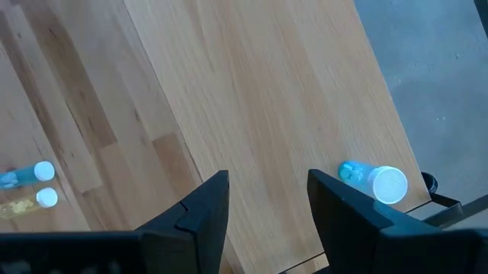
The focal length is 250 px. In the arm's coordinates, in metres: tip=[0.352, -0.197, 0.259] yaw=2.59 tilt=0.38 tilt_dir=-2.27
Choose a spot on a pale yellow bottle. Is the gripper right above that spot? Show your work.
Pale yellow bottle: pixel (43, 200)
Where the gripper would land: (253, 159)
Error right in the image ≈ -0.275 m
Error up in the image ≈ -0.064 m
Image right, in the arm's axes = (cos(yaw), sin(yaw)) = (cos(2.59), sin(2.59)) = (-0.852, 0.524)
Image up, in the arm's axes = (-sin(yaw), cos(yaw)) = (-0.524, -0.852)
Move = error right × image right + error up × image up = -0.275 × (-0.852, 0.524) + (-0.064) × (-0.524, -0.852) = (0.268, -0.090) m
Goal = tip + move = (0.352, -0.197) + (0.268, -0.090) = (0.620, -0.287) m
Distance to move = √(0.268² + (-0.090)²) = 0.283 m
Lined up (within 0.02 m)? 0.283 ≥ 0.02, so no
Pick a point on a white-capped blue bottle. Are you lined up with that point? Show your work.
White-capped blue bottle: pixel (380, 181)
Where the gripper would land: (253, 159)
Error right in the image ≈ 0.085 m
Error up in the image ≈ -0.011 m
Image right, in the arm's axes = (cos(yaw), sin(yaw)) = (cos(2.59), sin(2.59)) = (-0.852, 0.524)
Image up, in the arm's axes = (-sin(yaw), cos(yaw)) = (-0.524, -0.852)
Move = error right × image right + error up × image up = 0.085 × (-0.852, 0.524) + (-0.011) × (-0.524, -0.852) = (-0.067, 0.054) m
Goal = tip + move = (0.352, -0.197) + (-0.067, 0.054) = (0.285, -0.143) m
Distance to move = √((-0.067)² + 0.054²) = 0.086 m
Lined up (within 0.02 m)? 0.086 ≥ 0.02, so no
